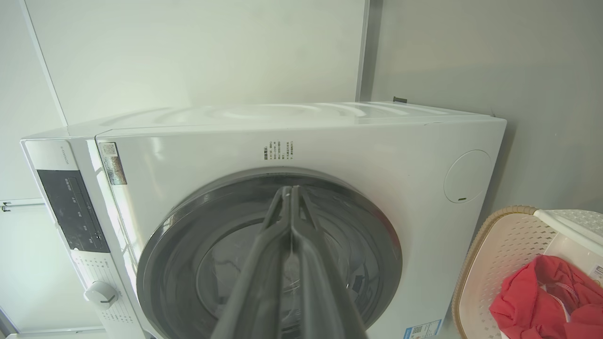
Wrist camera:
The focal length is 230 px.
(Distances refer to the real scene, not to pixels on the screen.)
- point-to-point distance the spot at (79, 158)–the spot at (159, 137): 15.8 cm
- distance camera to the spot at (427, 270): 51.2 cm
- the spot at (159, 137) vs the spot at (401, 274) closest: the spot at (159, 137)
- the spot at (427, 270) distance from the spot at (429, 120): 32.2 cm
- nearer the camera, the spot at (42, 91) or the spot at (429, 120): the spot at (429, 120)
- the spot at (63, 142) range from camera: 36.5 cm
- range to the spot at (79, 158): 37.1 cm
